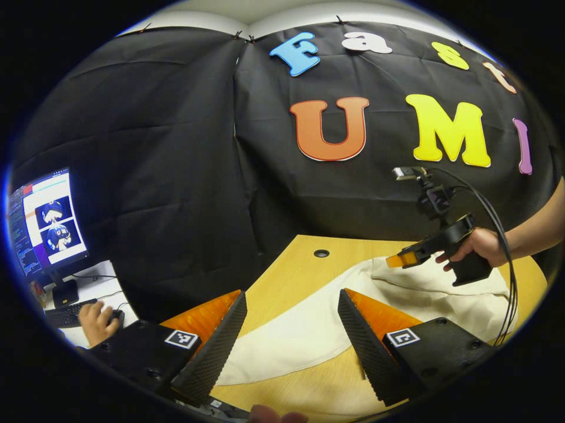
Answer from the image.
Input: depth of point (164,271)
[1] 616mm [2] 3199mm [3] 1848mm [4] 1067mm
Output: [1] 616mm
Input: Estimate the true distance between point (311,312) and point (389,85).
[1] 1572mm [2] 842mm
Output: [2] 842mm
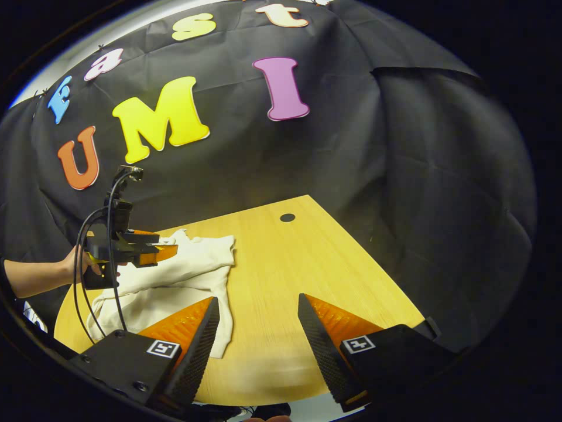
Input: depth of point (171,143)
[1] 542mm [2] 814mm
Output: [1] 542mm
Input: Estimate the true distance between point (367,249) and point (236,132).
[1] 851mm [2] 2859mm [3] 1275mm [4] 1909mm
Output: [1] 851mm
